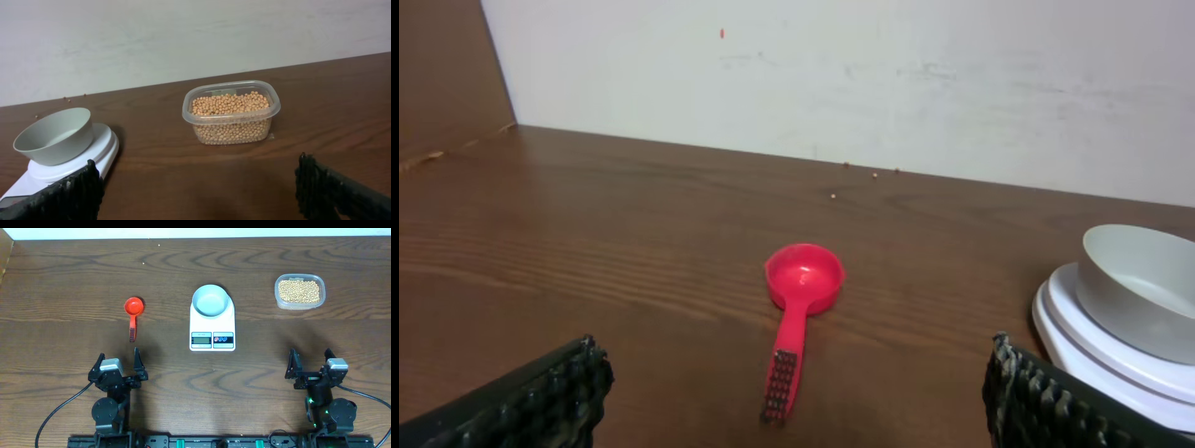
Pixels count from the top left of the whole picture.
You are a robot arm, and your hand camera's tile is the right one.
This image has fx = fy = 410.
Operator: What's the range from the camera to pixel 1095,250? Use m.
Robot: approximately 0.324 metres
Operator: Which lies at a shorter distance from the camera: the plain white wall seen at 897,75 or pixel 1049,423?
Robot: pixel 1049,423
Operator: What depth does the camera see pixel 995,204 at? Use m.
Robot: approximately 0.534 metres
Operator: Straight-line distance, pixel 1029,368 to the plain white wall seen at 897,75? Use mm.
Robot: approximately 514 millimetres
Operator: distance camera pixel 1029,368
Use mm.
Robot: approximately 83 millimetres
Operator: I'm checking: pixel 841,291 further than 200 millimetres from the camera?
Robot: yes
